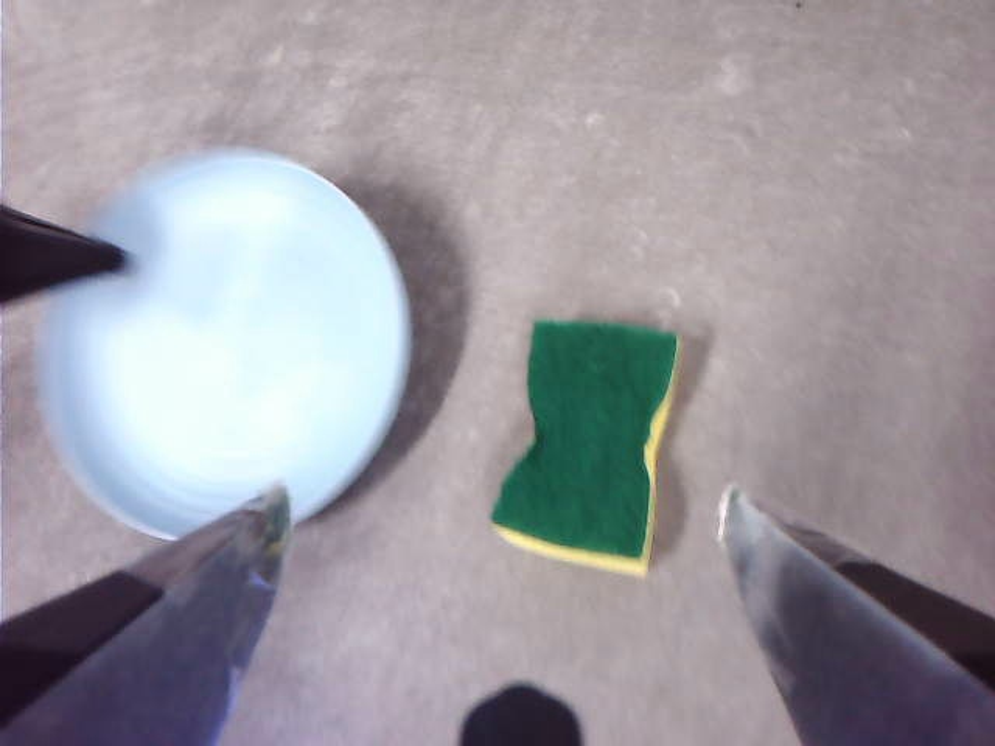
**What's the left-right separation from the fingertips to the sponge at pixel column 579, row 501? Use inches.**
1.1 to the right

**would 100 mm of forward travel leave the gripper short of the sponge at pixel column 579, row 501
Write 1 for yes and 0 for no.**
1

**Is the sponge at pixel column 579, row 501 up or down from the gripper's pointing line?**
down

